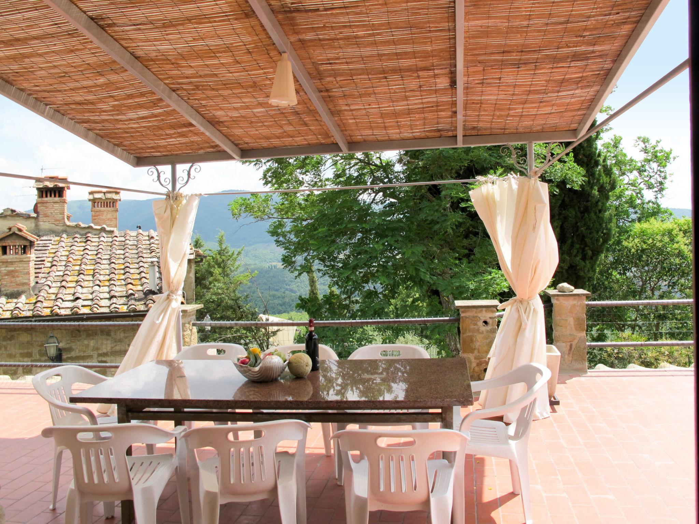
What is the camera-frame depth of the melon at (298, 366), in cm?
320.5
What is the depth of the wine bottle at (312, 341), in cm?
340.4
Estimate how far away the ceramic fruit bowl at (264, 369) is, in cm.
311.7
